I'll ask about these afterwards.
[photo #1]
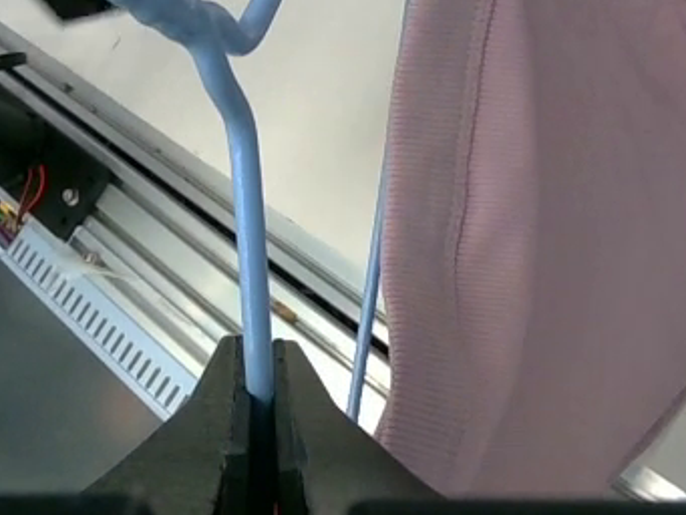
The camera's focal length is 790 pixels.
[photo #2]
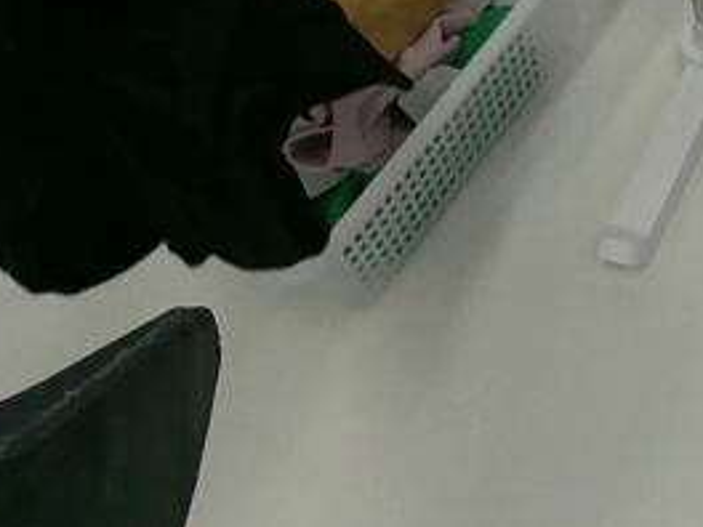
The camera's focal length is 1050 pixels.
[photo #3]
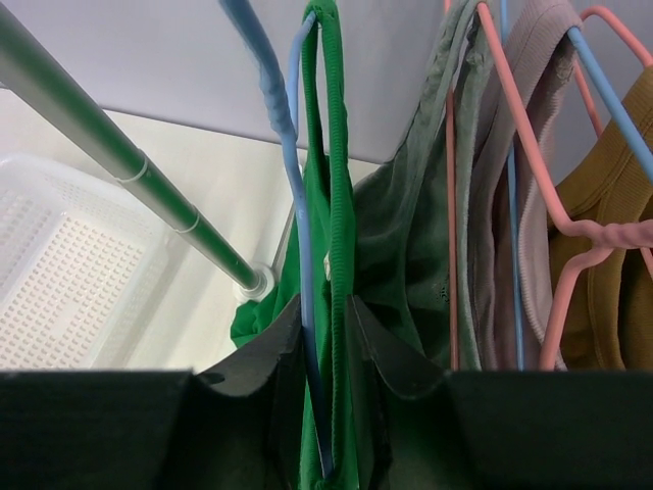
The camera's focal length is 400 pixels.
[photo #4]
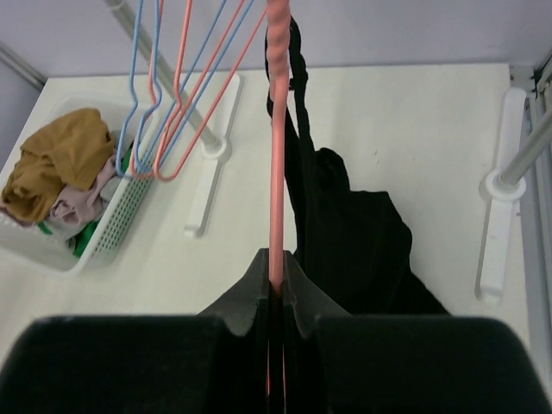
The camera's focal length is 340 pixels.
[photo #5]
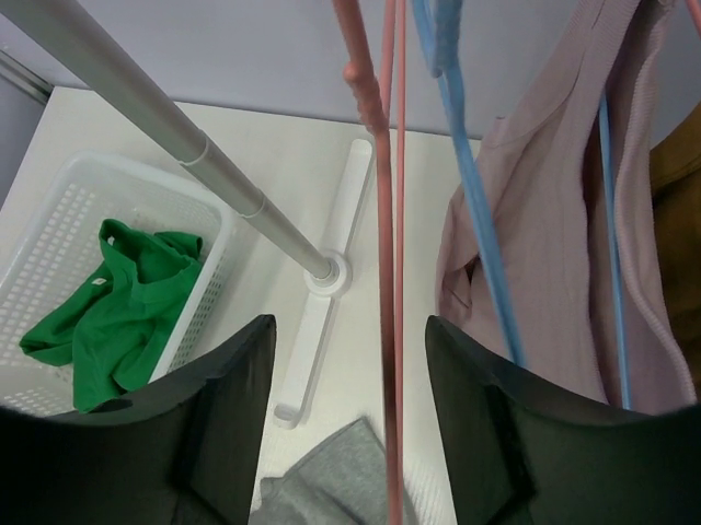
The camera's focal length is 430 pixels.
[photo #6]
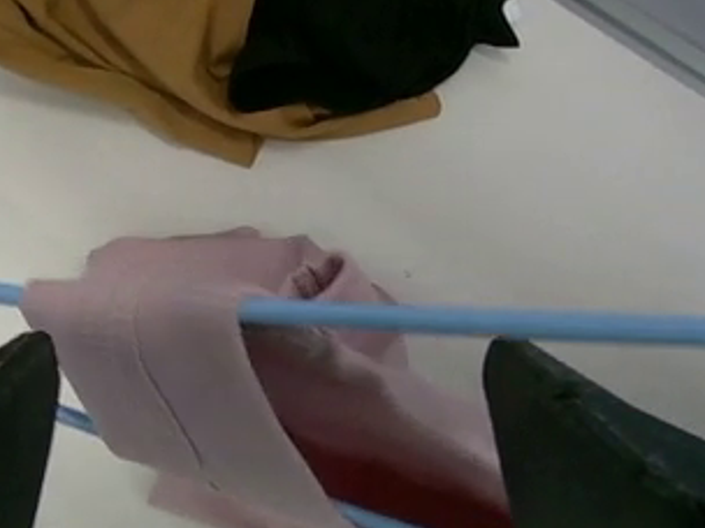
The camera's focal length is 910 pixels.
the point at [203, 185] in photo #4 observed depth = 0.647 m
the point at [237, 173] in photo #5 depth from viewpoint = 0.260 m
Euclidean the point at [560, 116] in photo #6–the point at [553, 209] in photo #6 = 0.073 m
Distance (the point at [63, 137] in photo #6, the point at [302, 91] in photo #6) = 0.158 m
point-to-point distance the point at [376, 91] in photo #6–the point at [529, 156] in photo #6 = 0.108 m
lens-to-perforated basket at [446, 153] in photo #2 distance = 0.696 m
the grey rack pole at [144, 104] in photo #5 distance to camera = 0.182 m
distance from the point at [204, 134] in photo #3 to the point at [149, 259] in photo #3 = 0.255 m
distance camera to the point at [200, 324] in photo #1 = 0.559 m
